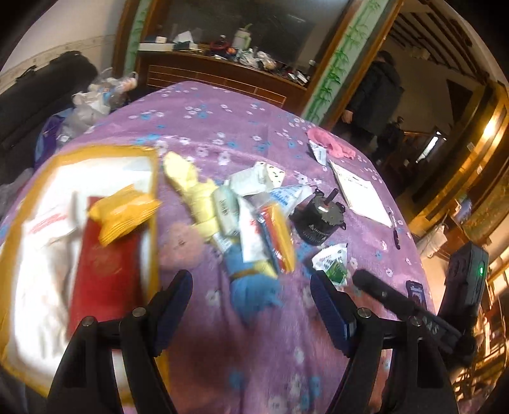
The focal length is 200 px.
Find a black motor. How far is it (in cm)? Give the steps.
Pixel: (314, 219)
Edge pixels: (309, 199), (332, 234)
Apparent span = √((332 - 309)² + (234 - 199)²) = 42 px
Physical span ≈ 6.1 cm
Depth = focal length × physical span / apparent span = 200 × 6.1 / 42 = 29.0 cm
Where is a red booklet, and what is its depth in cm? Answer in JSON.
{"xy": [104, 270], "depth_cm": 13.8}
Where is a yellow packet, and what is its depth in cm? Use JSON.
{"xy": [123, 212], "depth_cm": 14.3}
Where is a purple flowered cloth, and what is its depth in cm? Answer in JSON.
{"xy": [242, 127], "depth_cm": 46.8}
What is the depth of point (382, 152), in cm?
264.9
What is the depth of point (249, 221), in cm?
20.9
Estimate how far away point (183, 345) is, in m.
0.150
